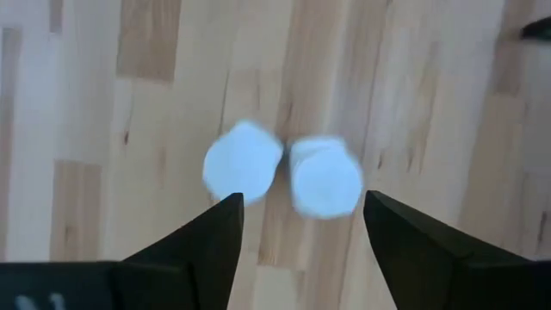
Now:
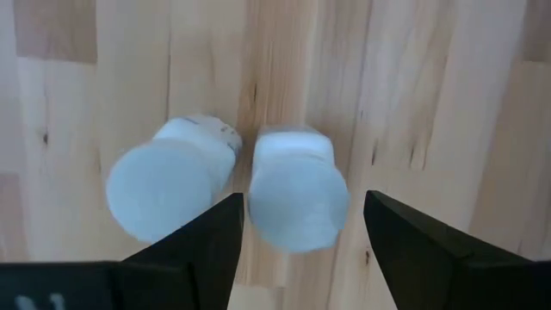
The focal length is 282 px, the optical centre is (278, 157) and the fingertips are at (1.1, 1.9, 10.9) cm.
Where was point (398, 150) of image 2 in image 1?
[399, 158]
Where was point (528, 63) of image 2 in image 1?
[497, 94]
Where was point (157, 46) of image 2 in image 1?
[219, 75]
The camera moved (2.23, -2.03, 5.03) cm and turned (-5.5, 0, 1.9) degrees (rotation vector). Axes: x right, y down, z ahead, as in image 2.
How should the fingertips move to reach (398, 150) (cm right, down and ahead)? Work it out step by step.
Match in image 1: (399, 158)
Lens distortion: small
Without the rotation = (399, 158) rotated by (5.5, 0, -1.9) degrees = (399, 127)
Shift in y = 127 − 150 = -23 px
Pixels from centre = 127 − 157 = -30 px
Depth = (focal length × move down − pixels from centre × move ahead) / shift = (282 × (-2.03) − (-30) × 5.03) / (-23) = (-572.46 − (-150.9)) / (-23) = -421.56 / (-23) = 18.3 cm
Right of the camera = (x − centre x) × depth / focal length = (398 − 278) × 18.3 / 282 = 7.8 cm
Down from the camera = (y − centre y) × depth / focal length = (150 − 157) × 18.3 / 282 = -0.5 cm
From the fingertips = (right, down, depth) − fingertips = (7.8, -0.5, 18.3) − (1.1, 1.9, 10.9) = (6.7, -2.4, 7.4) cm
Between the fingers? no
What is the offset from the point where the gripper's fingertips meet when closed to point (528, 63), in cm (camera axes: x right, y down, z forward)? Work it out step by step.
Match in image 1: (497, 94)
Lens distortion: small
Without the rotation = (497, 94) rotated by (5.5, 0, -1.9) degrees = (500, 57)
Shift in x = 500 − 528 = -28 px
Pixels from centre = 500 − 278 = 222 px
Depth = (focal length × move right − pixels from centre × move ahead) / shift = (282 × 2.23 − 222 × 5.03) / (-28) = (628.86 − 1116.66) / (-28) = -487.8 / (-28) = 17.4 cm
Right of the camera ≈ 15.6 cm
Down from the camera ≈ -5.9 cm
From the fingertips = (right, down, depth) − fingertips = (15.6, -5.9, 17.4) − (1.1, 1.9, 10.9) = (14.5, -7.8, 6.5) cm
Between the fingers? no
